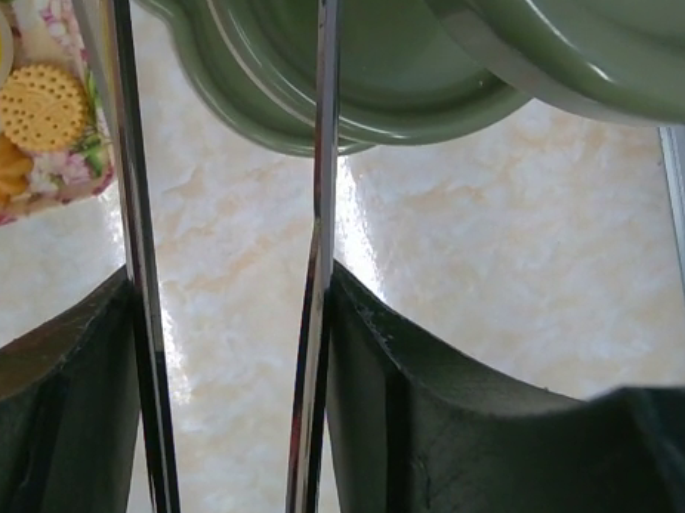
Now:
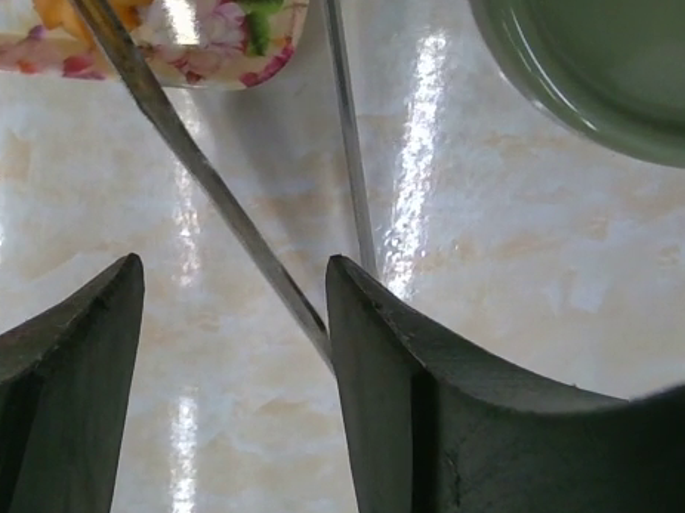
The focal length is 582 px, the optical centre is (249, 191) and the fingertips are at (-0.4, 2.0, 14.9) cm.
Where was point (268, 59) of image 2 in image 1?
[103, 177]
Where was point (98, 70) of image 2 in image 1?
[13, 215]
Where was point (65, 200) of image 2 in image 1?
[18, 304]
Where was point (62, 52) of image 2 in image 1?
out of view
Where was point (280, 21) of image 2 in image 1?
[103, 154]
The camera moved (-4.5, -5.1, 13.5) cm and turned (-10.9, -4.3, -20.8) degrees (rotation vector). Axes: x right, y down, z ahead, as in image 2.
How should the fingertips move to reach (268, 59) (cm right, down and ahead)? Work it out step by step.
In image 1: (103, 177)
Lens distortion: small
Without the rotation = (103, 177) rotated by (10.9, 4.3, 20.8) degrees = (179, 23)
Disparity in x = 179 - 268 = -89 px
Pixels from centre = 179 - 249 = -70 px
Depth = (focal length * move right - pixels from centre * move ahead) / disparity = (582 * (-4.5) - (-70) * 13.5) / (-89) = (-2619 - (-945)) / (-89) = -1674 / (-89) = 18.8 cm
Right of the camera = (x - centre x) * depth / focal length = (268 - 249) * 18.8 / 582 = 0.6 cm
Down from the camera = (y - centre y) * depth / focal length = (59 - 191) * 18.8 / 582 = -4.3 cm
Offset = (right, down, depth) - fingertips = (0.6, -4.3, 18.8) - (-0.4, 2.0, 14.9) = (1.0, -6.3, 3.9) cm
Between the fingers? no
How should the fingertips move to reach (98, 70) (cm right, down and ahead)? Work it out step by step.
In image 1: (13, 215)
Lens distortion: small
Without the rotation = (13, 215) rotated by (10.9, 4.3, 20.8) degrees = (83, 29)
Disparity in y = 29 - 70 = -41 px
Pixels from centre = 29 - 191 = -162 px
Depth = (focal length * move down - pixels from centre * move ahead) / disparity = (582 * (-5.1) - (-162) * 13.5) / (-41) = (-2968.2 - (-2187)) / (-41) = -781.2 / (-41) = 19.1 cm
Right of the camera = (x - centre x) * depth / focal length = (98 - 249) * 19.1 / 582 = -5.0 cm
Down from the camera = (y - centre y) * depth / focal length = (70 - 191) * 19.1 / 582 = -4.0 cm
Offset = (right, down, depth) - fingertips = (-5.0, -4.0, 19.1) - (-0.4, 2.0, 14.9) = (-4.6, -6.0, 4.2) cm
Between the fingers? no
